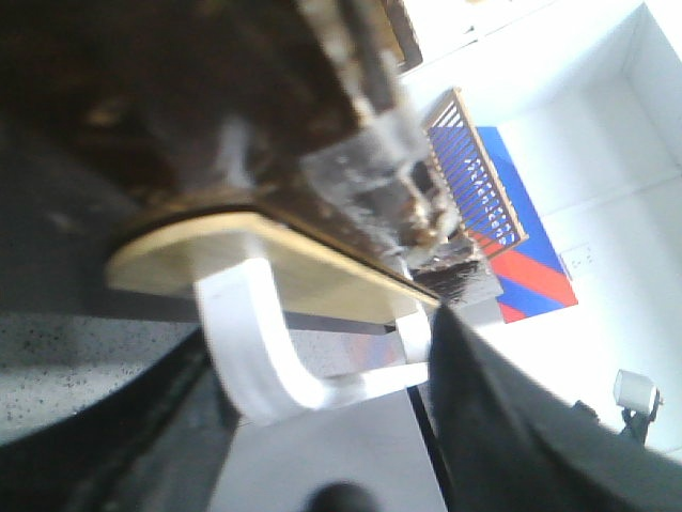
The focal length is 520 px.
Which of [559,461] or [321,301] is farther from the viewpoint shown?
[321,301]

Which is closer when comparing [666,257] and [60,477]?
[60,477]

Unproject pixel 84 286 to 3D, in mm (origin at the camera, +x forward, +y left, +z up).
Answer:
(95, 46, -5)

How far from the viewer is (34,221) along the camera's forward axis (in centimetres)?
7.2

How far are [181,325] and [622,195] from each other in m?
1.351

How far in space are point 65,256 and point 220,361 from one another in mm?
30

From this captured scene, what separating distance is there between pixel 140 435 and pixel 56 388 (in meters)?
0.209

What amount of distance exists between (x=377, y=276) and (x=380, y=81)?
8.0cm

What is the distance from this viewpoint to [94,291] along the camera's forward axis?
0.097 metres

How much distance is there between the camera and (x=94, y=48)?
0.165 ft

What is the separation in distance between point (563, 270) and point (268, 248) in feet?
4.629

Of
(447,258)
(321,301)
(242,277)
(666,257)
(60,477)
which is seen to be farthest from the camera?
(666,257)

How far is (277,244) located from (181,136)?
0.095ft

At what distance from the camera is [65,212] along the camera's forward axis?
0.236ft

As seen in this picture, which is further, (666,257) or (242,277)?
(666,257)

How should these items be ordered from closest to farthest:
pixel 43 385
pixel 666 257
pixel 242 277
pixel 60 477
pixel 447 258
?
pixel 60 477, pixel 242 277, pixel 447 258, pixel 43 385, pixel 666 257

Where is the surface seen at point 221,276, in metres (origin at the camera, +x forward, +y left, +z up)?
(0.092, 0.021, -0.004)

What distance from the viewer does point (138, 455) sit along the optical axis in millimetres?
73

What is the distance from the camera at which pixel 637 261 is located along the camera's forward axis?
1352 millimetres

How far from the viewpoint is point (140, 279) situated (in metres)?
0.089

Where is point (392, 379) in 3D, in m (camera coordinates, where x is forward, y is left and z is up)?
(0.158, -0.015, -0.037)

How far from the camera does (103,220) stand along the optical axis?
0.249ft

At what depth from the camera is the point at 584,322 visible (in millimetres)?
1360
